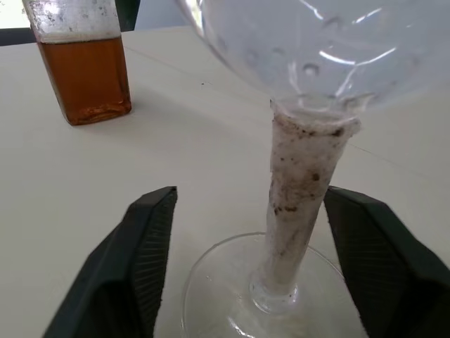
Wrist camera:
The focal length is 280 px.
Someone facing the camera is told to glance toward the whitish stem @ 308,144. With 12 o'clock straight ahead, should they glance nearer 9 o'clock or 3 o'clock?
9 o'clock
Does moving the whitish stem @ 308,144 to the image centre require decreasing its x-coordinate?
yes
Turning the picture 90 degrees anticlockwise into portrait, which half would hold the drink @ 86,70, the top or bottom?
bottom
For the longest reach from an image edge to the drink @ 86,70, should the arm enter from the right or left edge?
right
